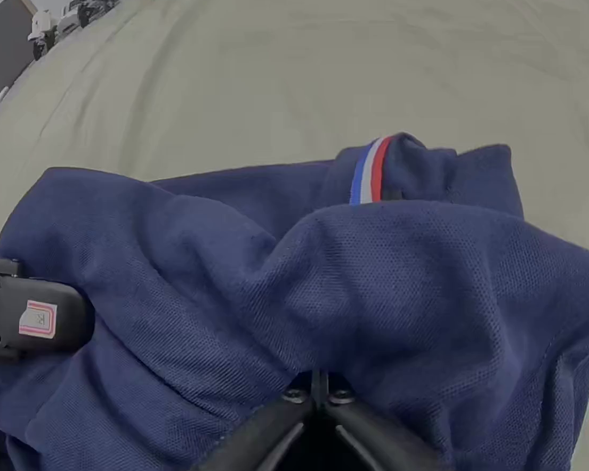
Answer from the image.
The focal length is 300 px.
### Depth estimate for the surface at (277, 195), please. Measure in mm.
147 millimeters

### Depth estimate for the surface at (416, 59), please. Measure in mm.
183 millimeters

### Depth estimate for the surface at (443, 96), please. Measure in mm.
163 millimeters

### Depth estimate for the surface at (366, 95), please. Measure in mm.
178 millimeters

### Depth estimate for the surface at (443, 407), please. Measure in mm.
73 millimeters

